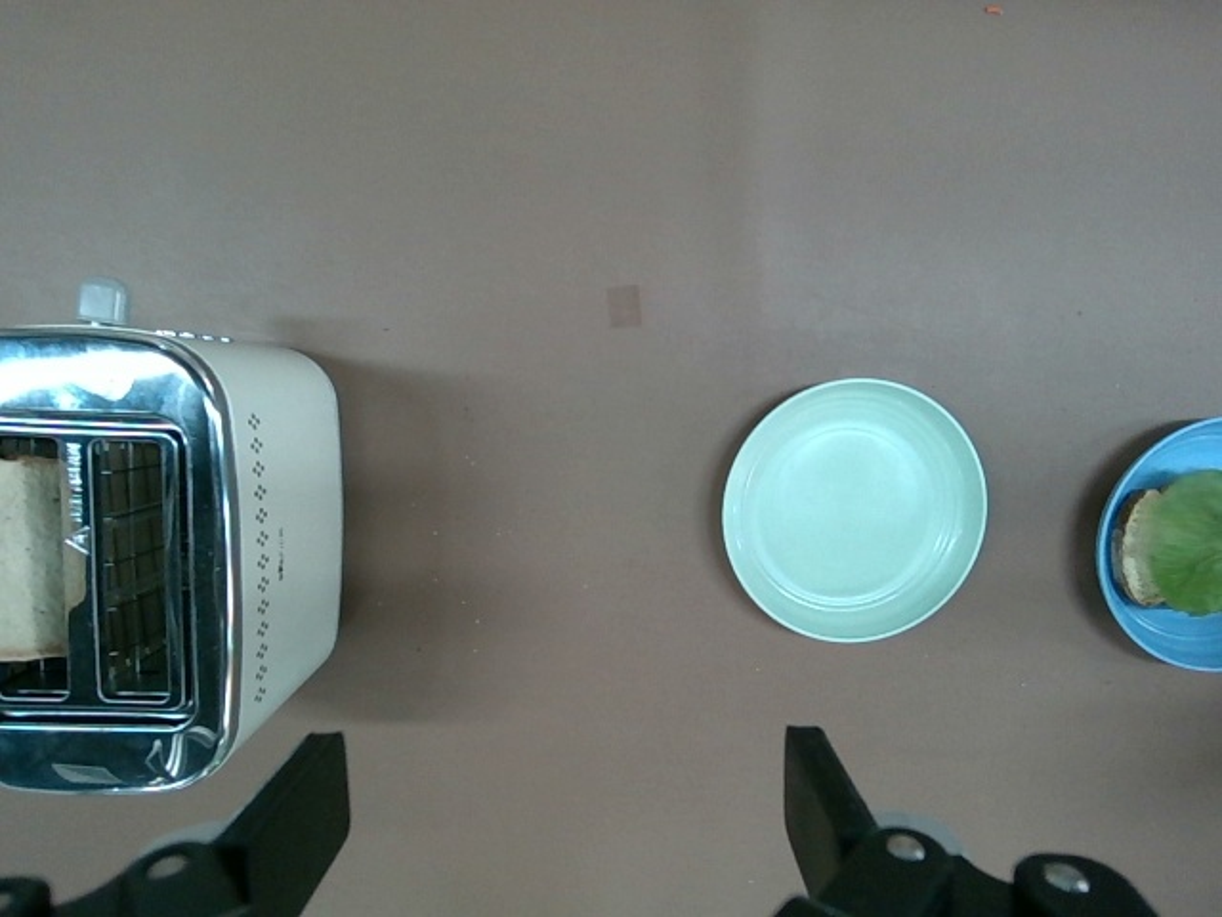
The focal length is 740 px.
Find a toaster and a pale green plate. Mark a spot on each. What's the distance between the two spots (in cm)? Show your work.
Toaster: at (230, 535), depth ~ 38.4 cm
Pale green plate: at (854, 507), depth ~ 56.5 cm
Offset in the image plane ~ 38.3 cm
Depth offset = 56.5 - 38.4 = 18.1 cm
Straight-line distance = sqrt(offset in the image plane**2 + depth offset**2) = sqrt(38.3**2 + 18.1**2) = 42.4 cm
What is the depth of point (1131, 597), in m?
0.57
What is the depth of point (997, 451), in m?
0.57
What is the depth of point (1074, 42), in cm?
53.7
